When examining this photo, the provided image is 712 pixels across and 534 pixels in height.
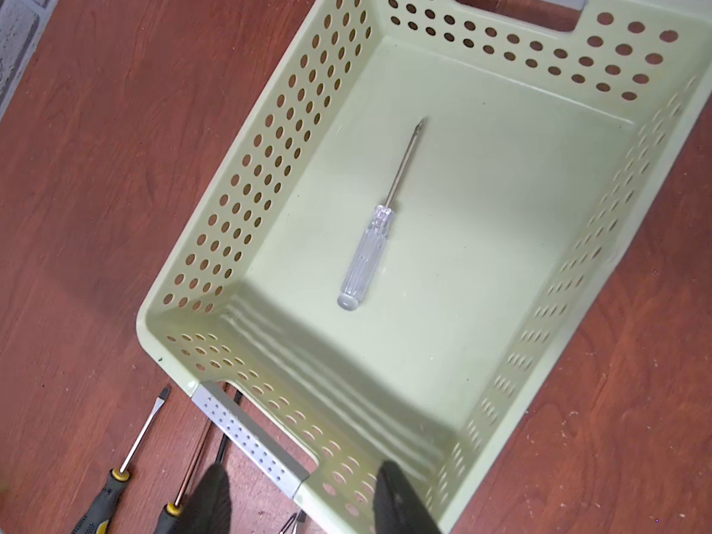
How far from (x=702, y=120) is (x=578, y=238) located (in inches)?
3.95

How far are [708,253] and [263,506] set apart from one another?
32.5cm

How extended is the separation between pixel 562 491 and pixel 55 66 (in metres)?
0.63

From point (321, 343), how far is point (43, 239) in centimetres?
34.2

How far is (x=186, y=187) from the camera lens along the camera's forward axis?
0.36 meters

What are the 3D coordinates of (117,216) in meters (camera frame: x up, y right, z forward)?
(0.048, -0.243, 0.381)

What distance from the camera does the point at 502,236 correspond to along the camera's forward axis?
28.7 centimetres

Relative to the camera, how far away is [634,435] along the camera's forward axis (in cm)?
25.3

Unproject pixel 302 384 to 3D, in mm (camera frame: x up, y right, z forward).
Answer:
(-83, -42, 301)

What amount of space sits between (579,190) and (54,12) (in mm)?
599

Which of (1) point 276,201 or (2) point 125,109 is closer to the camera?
(1) point 276,201

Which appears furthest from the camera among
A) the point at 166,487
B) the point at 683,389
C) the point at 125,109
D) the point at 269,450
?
the point at 125,109

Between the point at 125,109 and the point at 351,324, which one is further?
the point at 125,109

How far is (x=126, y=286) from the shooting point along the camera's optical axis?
0.36 meters

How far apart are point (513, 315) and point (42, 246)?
464mm

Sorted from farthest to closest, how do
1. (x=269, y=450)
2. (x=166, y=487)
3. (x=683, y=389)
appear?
(x=166, y=487) → (x=683, y=389) → (x=269, y=450)

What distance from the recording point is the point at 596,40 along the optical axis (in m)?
0.25

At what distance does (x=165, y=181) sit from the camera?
0.37m

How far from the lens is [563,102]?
292mm

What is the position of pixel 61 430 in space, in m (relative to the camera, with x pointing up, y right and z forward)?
(-0.146, -0.282, 0.356)

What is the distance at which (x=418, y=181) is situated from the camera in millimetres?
306

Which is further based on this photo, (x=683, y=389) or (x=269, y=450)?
(x=683, y=389)

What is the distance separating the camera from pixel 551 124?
29.1 cm
